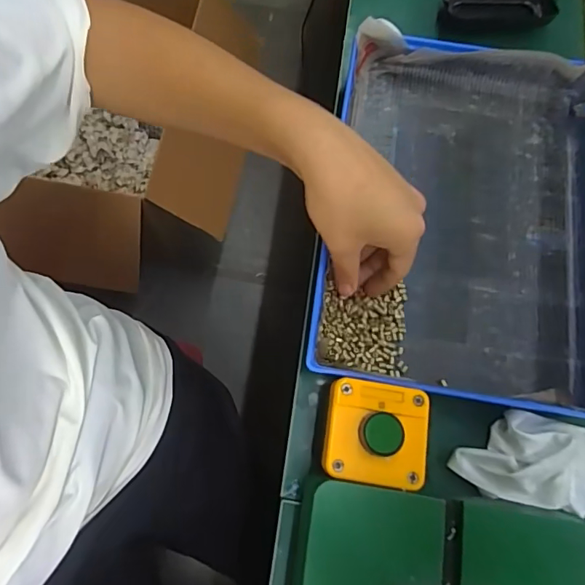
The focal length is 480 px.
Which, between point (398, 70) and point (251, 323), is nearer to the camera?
point (398, 70)

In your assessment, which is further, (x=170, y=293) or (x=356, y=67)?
(x=170, y=293)

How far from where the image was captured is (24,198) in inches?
32.21

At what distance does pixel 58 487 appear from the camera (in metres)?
0.426

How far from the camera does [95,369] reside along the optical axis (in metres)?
0.472

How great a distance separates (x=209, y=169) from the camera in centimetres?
92.8

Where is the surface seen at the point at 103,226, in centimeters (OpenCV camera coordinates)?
(-34.3, -12.0, 85.6)

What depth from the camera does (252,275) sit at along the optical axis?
4.027ft

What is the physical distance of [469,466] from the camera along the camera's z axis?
1.270ft

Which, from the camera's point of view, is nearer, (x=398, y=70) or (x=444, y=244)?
(x=444, y=244)

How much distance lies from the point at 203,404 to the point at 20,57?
0.447 m

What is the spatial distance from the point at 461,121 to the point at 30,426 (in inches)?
18.67

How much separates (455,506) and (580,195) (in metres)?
0.299

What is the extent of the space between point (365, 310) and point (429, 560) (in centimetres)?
18.1

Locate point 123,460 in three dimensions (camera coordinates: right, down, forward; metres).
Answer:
(-0.171, 0.169, 0.486)

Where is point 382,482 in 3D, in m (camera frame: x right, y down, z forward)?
(0.060, 0.127, 0.332)

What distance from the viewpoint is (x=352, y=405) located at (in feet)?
1.124

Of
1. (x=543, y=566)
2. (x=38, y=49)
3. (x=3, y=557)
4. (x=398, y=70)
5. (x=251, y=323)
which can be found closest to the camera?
(x=38, y=49)

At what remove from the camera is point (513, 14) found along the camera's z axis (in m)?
0.512

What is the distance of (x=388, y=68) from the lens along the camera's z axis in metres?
0.475

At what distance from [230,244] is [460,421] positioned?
90.3 cm

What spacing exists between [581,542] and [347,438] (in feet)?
0.545

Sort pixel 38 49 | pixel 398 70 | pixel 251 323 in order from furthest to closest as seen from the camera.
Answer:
pixel 251 323 → pixel 398 70 → pixel 38 49
